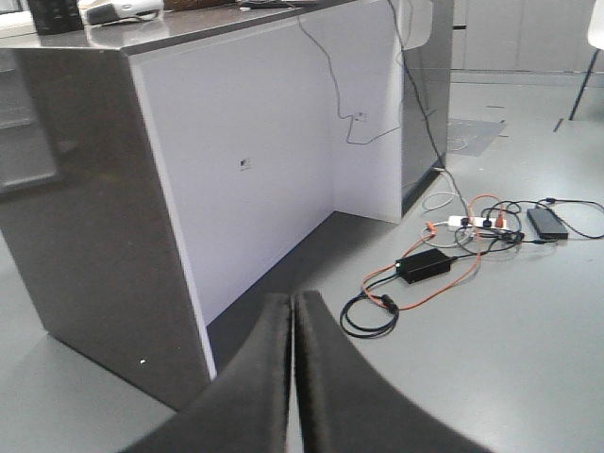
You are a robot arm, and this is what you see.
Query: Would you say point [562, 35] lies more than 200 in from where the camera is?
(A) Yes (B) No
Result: (B)
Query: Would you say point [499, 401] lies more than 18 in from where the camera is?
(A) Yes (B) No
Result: (A)
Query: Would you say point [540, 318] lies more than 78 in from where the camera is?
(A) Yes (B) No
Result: (B)
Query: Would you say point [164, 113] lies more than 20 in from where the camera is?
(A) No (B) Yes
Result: (B)
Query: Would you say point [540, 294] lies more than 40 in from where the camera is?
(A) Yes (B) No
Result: (A)
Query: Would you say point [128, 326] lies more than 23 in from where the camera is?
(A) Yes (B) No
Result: (A)
